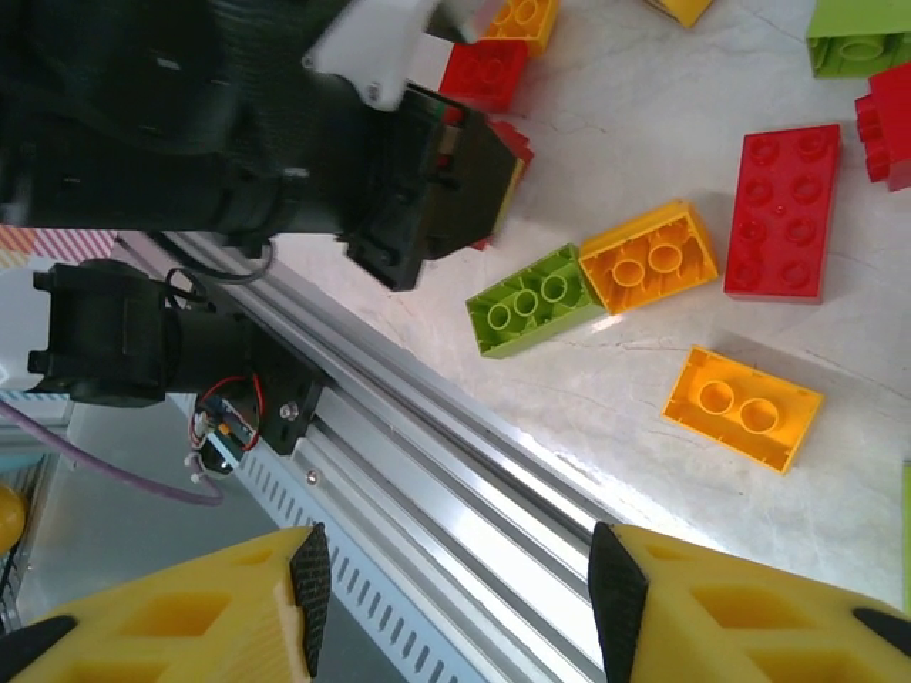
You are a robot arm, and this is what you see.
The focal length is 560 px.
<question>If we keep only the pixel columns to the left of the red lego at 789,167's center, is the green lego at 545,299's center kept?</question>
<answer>yes</answer>
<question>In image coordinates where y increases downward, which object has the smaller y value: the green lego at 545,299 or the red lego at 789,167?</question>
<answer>the red lego</answer>
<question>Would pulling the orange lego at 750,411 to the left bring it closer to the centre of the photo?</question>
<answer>yes</answer>
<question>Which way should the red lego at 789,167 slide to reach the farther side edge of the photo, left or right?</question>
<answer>left</answer>
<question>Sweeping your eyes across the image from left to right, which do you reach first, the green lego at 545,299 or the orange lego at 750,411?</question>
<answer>the green lego</answer>
